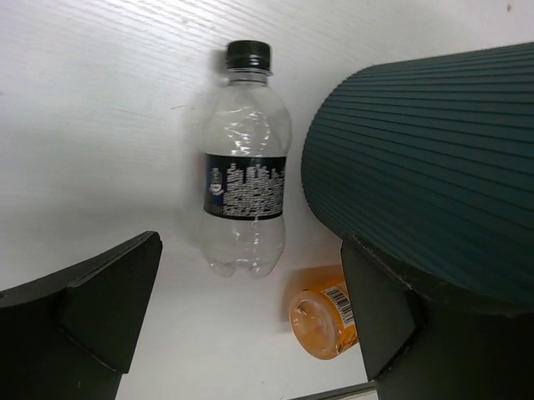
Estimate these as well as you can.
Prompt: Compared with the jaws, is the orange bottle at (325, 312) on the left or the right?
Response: right

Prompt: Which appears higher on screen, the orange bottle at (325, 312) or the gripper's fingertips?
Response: the gripper's fingertips

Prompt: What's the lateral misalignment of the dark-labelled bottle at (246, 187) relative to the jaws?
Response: 4 millimetres to the left

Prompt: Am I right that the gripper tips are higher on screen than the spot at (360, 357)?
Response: yes

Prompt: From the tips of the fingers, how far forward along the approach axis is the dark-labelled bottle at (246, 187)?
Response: roughly 55 millimetres

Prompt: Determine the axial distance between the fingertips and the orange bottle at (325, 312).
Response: roughly 26 millimetres

